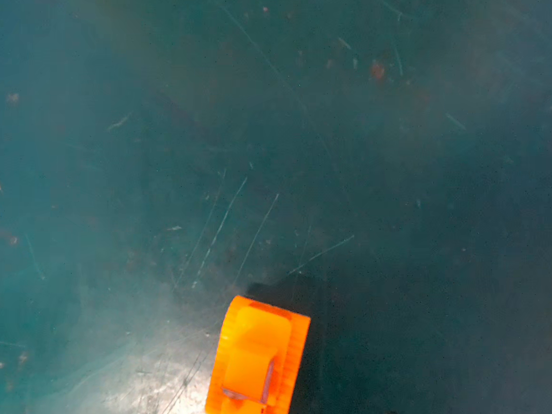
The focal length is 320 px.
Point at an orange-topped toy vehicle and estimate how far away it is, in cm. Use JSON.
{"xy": [264, 332], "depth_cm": 10.2}
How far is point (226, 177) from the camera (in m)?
0.134
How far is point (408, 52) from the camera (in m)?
0.126
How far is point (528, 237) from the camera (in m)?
0.114
